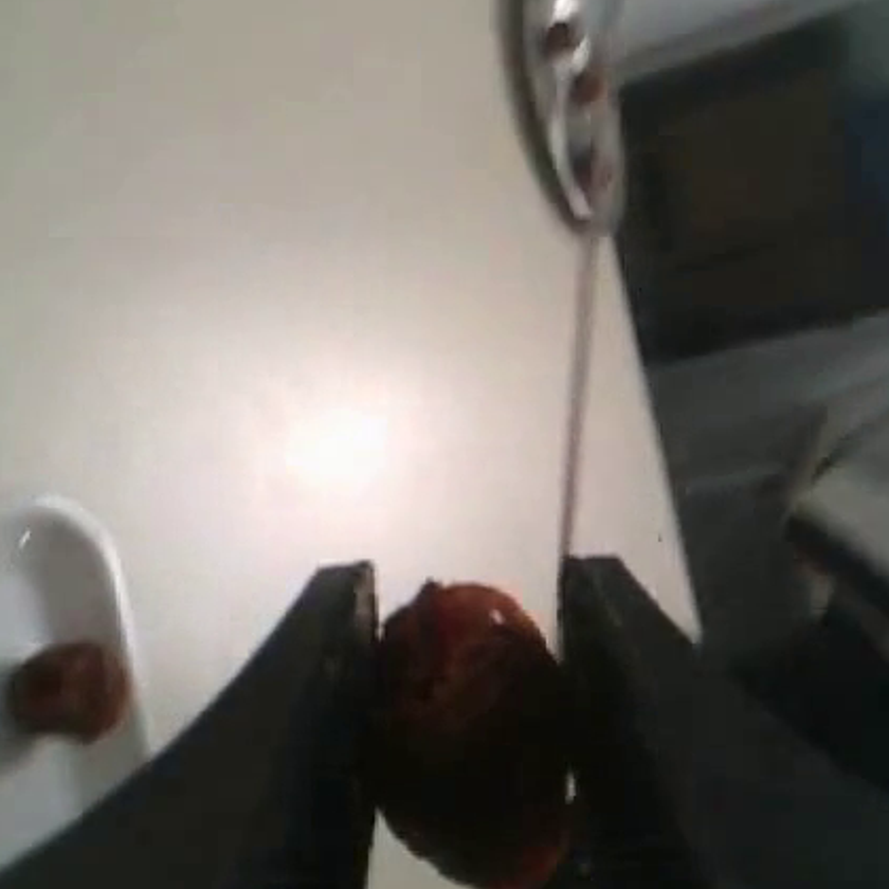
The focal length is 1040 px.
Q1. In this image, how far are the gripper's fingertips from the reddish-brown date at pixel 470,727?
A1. Approx. 16 millimetres.

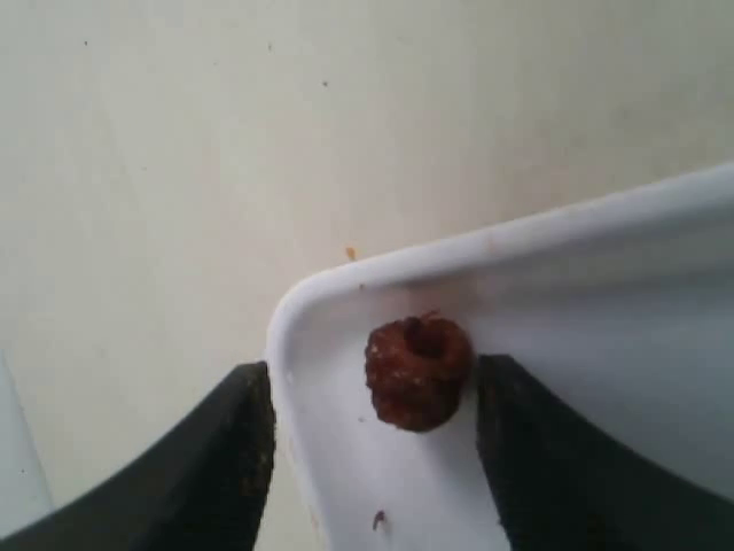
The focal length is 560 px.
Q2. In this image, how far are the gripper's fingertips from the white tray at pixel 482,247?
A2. Approx. 40 millimetres.

